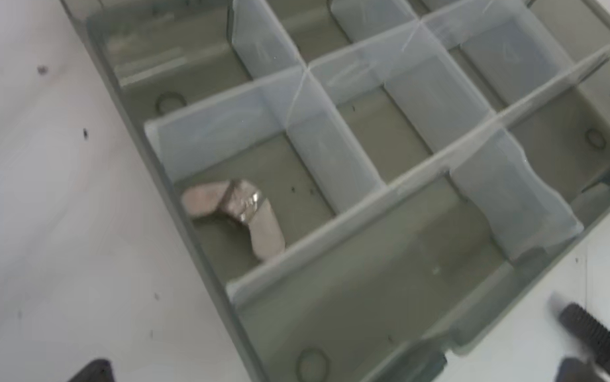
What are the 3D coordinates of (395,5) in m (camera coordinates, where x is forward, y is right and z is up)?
(0.231, 0.050, 0.095)

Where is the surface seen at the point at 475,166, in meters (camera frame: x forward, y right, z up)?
(0.236, 0.093, 0.013)

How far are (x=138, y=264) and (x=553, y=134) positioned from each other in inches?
10.31

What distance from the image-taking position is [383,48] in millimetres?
226

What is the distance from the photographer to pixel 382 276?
0.23 meters

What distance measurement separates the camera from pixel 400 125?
0.870 ft

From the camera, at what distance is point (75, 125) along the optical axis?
230 mm

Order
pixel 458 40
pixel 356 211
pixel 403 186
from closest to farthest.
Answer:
pixel 356 211 < pixel 403 186 < pixel 458 40

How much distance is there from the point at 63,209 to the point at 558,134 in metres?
0.29

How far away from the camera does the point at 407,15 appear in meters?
0.23

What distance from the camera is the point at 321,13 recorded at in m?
0.28

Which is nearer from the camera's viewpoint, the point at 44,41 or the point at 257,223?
the point at 257,223

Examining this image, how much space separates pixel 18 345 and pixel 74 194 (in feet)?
0.20

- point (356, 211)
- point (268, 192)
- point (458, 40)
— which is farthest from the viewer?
point (458, 40)

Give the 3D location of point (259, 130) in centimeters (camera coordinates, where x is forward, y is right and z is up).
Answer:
(22.6, -2.2, 2.9)

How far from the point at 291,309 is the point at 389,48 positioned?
0.13 metres

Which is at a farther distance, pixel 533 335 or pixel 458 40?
pixel 458 40

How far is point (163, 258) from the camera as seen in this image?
0.21 metres

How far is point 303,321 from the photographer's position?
215 millimetres

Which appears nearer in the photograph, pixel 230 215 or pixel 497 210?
pixel 230 215

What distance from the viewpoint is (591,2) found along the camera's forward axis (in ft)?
0.91

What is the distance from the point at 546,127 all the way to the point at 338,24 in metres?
0.15

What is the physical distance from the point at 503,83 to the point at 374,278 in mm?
153
